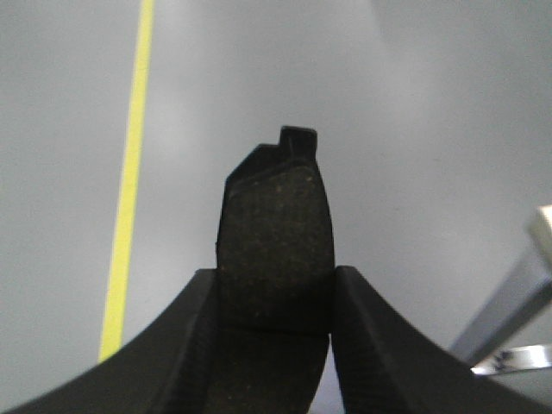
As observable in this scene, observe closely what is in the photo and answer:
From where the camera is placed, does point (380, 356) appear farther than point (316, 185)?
No

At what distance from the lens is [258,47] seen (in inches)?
71.07

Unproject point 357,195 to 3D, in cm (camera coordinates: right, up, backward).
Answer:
(27.0, -0.4, -138.5)

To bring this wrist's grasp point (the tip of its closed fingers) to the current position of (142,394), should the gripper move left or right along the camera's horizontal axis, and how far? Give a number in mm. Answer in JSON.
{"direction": "left", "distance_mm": 19}

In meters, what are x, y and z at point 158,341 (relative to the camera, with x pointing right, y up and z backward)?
(-0.022, -0.028, -0.081)

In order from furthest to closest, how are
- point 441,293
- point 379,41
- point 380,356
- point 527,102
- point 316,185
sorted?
point 379,41, point 527,102, point 441,293, point 316,185, point 380,356

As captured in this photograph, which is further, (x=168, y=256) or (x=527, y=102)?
(x=527, y=102)

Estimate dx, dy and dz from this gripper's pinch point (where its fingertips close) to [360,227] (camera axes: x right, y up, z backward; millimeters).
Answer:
(268, -73, -1204)

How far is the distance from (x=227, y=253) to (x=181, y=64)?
1751 millimetres

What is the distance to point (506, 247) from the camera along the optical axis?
127.8 centimetres

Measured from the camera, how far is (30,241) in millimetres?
1310

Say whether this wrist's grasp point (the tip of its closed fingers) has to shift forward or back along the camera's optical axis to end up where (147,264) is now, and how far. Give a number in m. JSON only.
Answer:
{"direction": "forward", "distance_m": 1.135}

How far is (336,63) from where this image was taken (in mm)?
1752

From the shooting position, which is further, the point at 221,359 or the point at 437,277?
the point at 437,277

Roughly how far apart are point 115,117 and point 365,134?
0.909 m

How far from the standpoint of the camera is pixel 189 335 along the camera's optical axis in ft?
0.273

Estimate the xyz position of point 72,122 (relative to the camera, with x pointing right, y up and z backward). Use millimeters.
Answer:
(-731, 259, -1564)

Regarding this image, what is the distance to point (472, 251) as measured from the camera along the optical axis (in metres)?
1.275

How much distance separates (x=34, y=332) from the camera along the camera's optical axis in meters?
1.167

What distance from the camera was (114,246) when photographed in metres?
1.289

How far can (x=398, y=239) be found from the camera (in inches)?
51.25

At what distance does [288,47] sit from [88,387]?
73.45 inches

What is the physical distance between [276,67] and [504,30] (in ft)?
3.210

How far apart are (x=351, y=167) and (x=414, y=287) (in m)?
0.446

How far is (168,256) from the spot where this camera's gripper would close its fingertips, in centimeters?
119.7

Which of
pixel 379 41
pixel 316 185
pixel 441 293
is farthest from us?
pixel 379 41

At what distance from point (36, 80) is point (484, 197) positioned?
1691 millimetres
